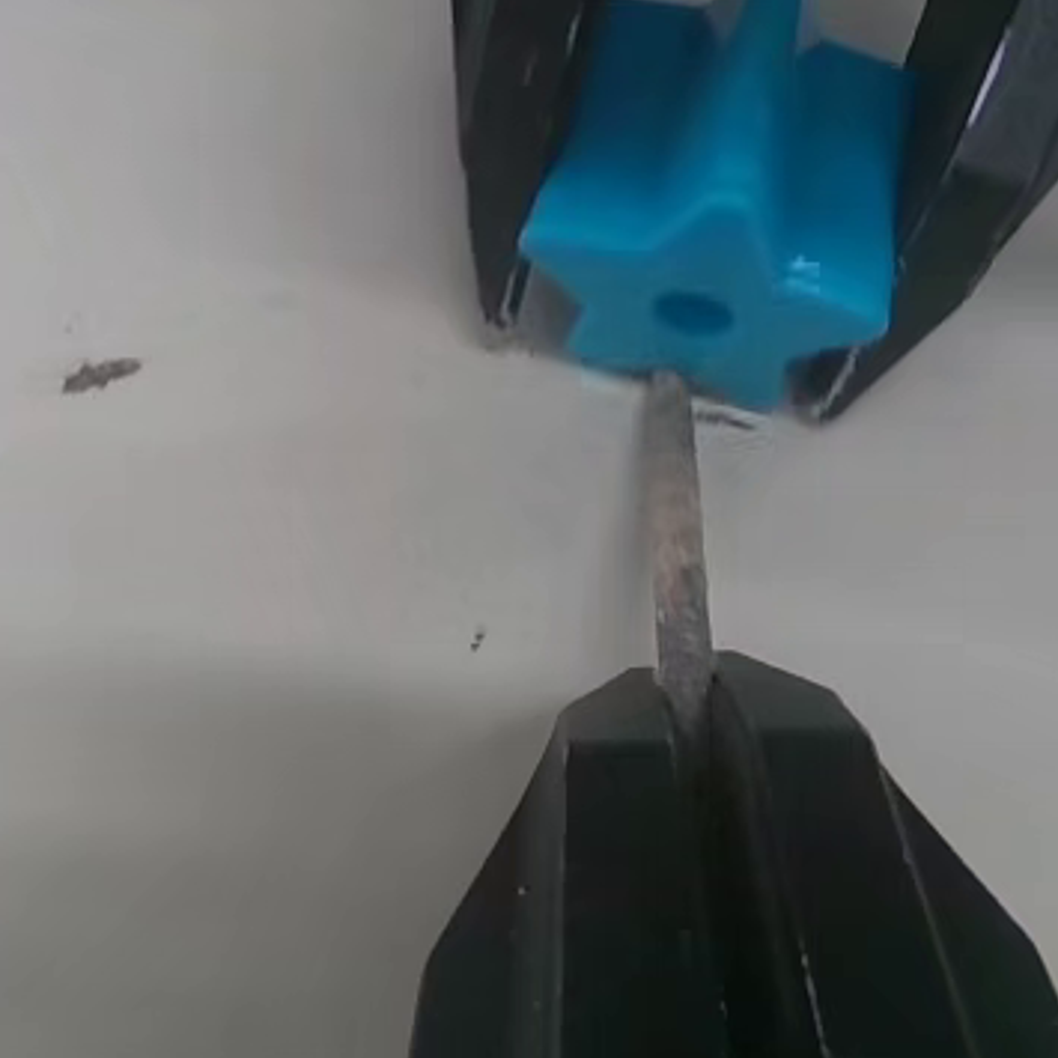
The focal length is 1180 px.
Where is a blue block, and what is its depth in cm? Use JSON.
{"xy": [716, 207], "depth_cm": 9.2}
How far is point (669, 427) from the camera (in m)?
0.114
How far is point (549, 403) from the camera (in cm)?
11.6
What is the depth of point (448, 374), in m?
0.116
